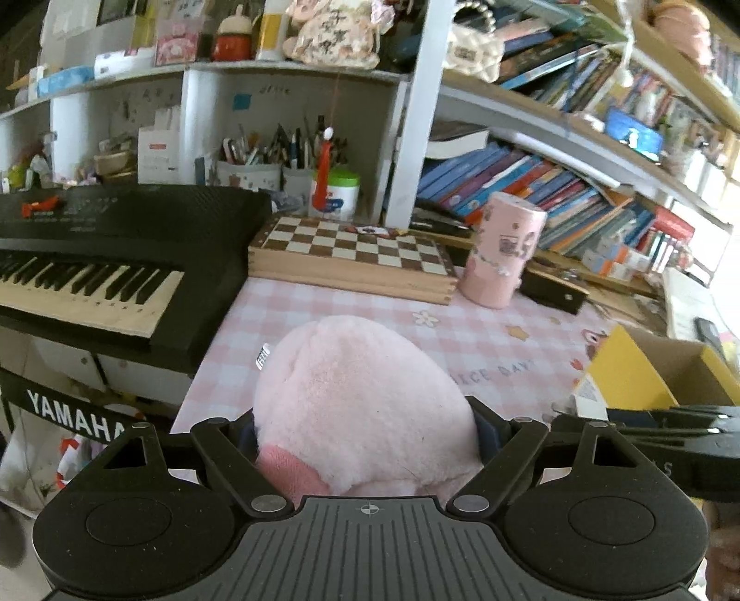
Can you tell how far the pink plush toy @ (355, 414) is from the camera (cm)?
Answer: Depth: 9.5 cm.
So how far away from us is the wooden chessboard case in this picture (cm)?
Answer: 44.7 cm.
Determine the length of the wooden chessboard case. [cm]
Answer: Best guess, 28.0 cm.
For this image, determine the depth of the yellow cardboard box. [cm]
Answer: Estimated at 25.6 cm.
